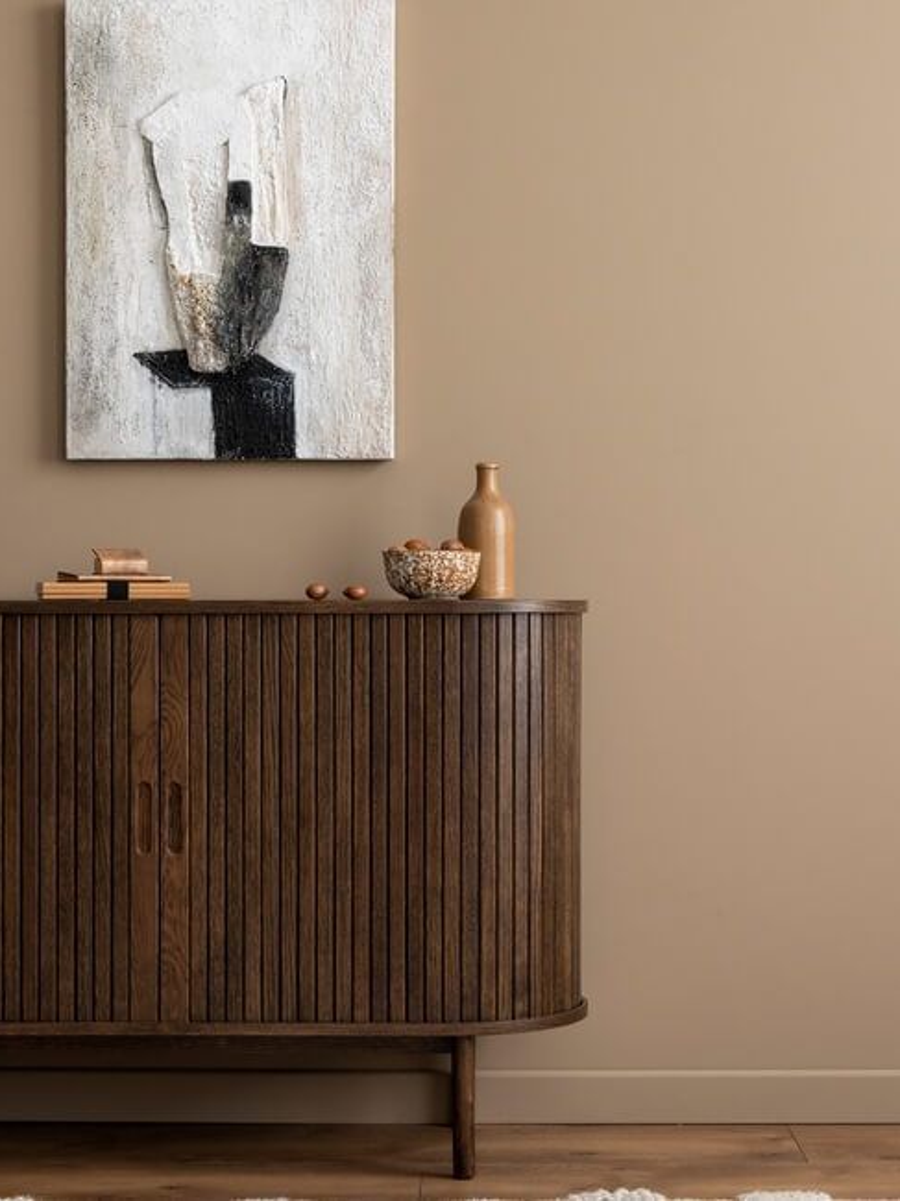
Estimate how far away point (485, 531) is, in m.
2.848
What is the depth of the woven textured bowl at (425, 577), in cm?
272.9
